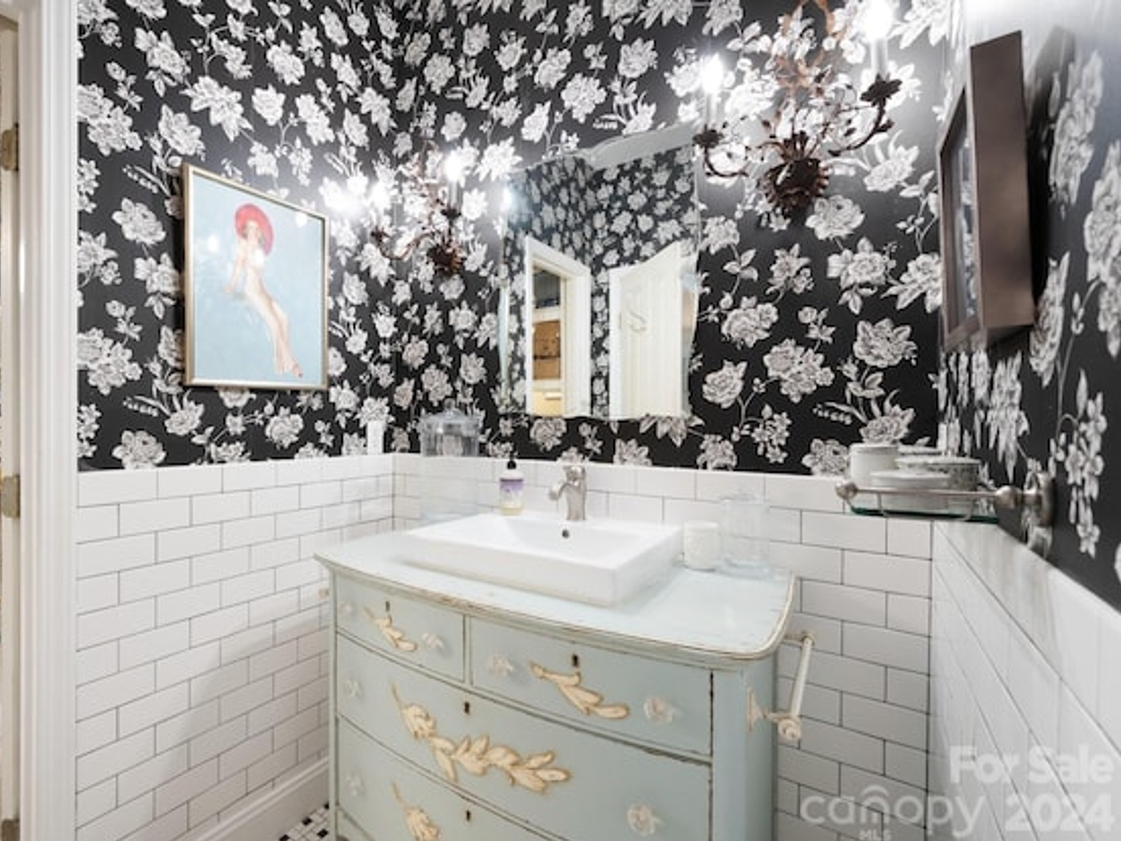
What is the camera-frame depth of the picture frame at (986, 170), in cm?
61.3
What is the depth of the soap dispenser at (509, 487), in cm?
183.3
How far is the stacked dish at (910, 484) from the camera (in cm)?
70.8
